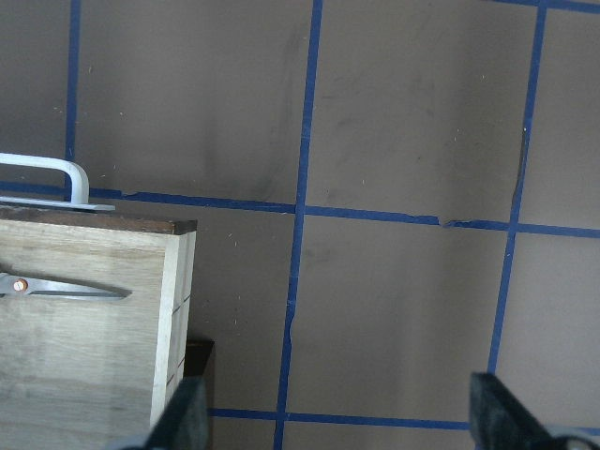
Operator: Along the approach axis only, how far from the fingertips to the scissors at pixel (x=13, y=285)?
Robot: About 17.9 cm.
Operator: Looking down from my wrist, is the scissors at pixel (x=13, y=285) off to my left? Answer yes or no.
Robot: Yes.
